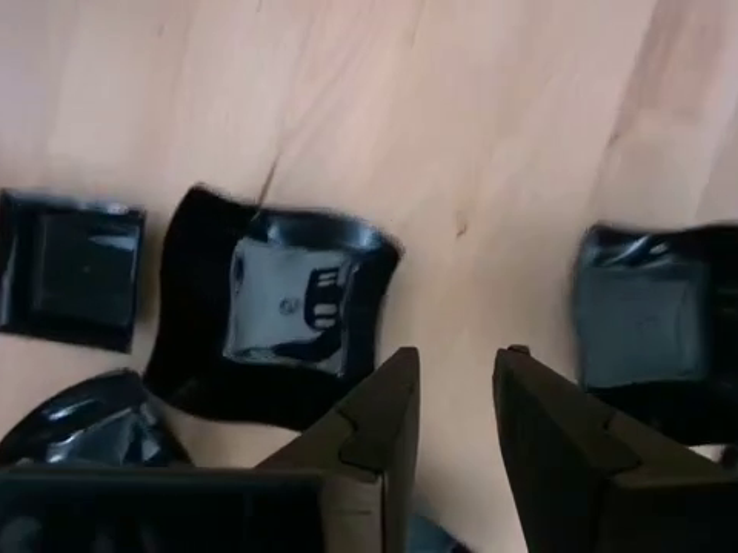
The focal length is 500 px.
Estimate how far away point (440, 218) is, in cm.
22.2
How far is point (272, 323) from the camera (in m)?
0.218
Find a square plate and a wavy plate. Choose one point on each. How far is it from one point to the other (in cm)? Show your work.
Square plate: pixel (69, 268), depth ~ 21.5 cm
Wavy plate: pixel (275, 314), depth ~ 21.7 cm
Difference in the image plane ~ 9.2 cm
Depth difference = 21.7 - 21.5 = 0.2 cm
Distance = sqrt(difference in the image plane**2 + depth difference**2) = sqrt(9.2**2 + 0.2**2) = 9.2 cm
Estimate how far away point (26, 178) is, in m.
0.218
